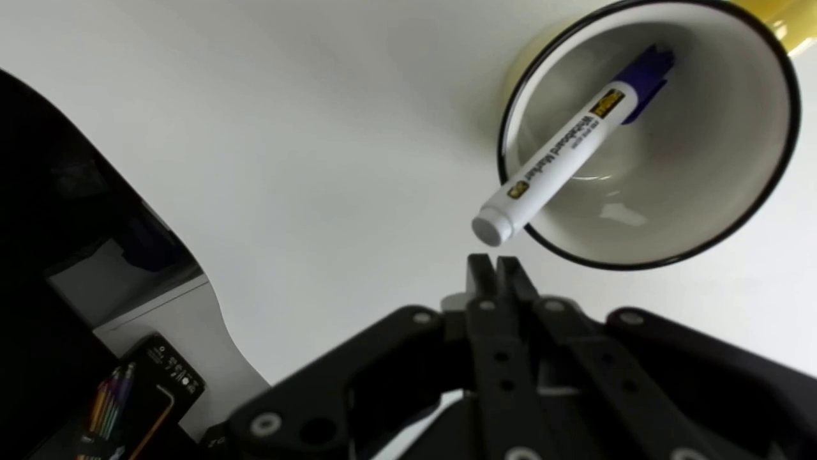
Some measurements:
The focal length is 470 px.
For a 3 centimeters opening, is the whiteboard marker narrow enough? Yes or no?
yes
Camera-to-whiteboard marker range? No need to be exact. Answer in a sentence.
The whiteboard marker sits about 16 centimeters away.
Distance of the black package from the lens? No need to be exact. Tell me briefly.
Maybe 54 centimeters.
